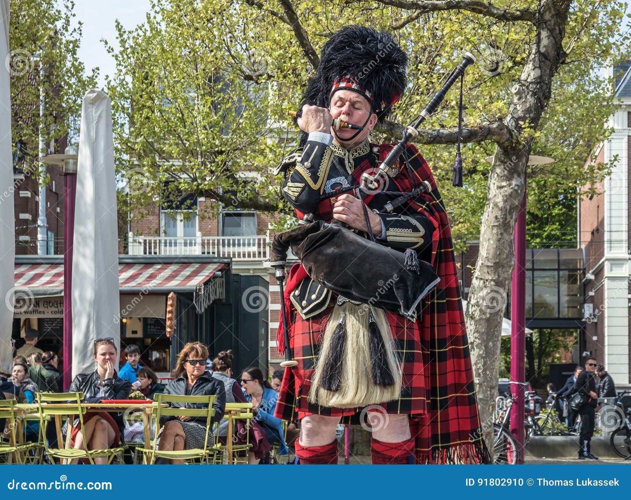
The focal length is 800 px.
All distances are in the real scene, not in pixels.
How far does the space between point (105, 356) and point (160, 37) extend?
12.1 m

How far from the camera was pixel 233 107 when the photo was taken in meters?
18.4

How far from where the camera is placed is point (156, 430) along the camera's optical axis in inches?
264

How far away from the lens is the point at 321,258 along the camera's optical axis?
3.18m

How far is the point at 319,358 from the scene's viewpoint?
3266 mm

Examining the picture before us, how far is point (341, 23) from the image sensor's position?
1201cm

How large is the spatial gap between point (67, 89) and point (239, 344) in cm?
751

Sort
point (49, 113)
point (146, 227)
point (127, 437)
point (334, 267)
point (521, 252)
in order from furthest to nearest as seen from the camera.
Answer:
point (146, 227)
point (49, 113)
point (521, 252)
point (127, 437)
point (334, 267)

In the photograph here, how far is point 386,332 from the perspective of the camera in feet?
10.7

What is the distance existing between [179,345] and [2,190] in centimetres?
1044

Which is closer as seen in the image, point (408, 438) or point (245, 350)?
point (408, 438)

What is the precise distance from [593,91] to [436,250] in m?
18.7

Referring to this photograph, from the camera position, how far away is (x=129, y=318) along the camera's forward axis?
19.4 m

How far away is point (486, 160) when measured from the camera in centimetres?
1039

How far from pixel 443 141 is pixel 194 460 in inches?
149

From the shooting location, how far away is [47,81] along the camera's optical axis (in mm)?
18984

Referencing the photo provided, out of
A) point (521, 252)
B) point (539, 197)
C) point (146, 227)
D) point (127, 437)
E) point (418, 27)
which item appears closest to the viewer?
point (127, 437)

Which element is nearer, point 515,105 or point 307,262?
point 307,262

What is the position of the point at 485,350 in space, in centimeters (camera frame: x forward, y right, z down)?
(812, 173, 102)

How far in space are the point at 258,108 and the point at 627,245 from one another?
17.5 metres

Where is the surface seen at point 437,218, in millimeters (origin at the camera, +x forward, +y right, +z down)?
(3506, 537, -139)

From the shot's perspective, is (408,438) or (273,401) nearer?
(408,438)

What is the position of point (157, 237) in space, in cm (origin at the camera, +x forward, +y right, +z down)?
(2930, -580, -47)
